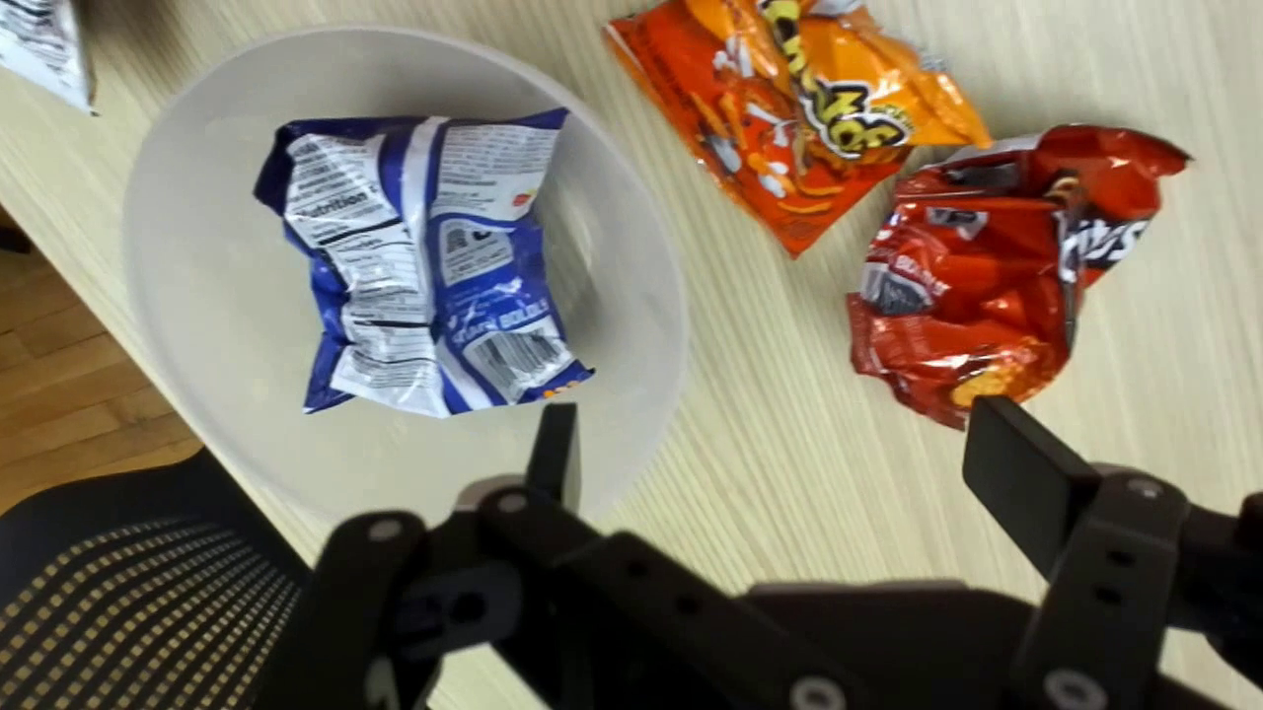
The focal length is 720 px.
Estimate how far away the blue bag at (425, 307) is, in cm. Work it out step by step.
True size ≈ 11.9 cm
Edge pixels: (408, 118), (436, 416)
Apparent size = √((436 - 408)² + (416 - 118)²) = 299 px
Depth = focal length · true size / apparent size = 720 · 11.9 / 299 = 28.7 cm
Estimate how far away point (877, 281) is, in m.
0.28
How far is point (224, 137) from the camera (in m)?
0.26
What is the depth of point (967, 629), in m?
0.09
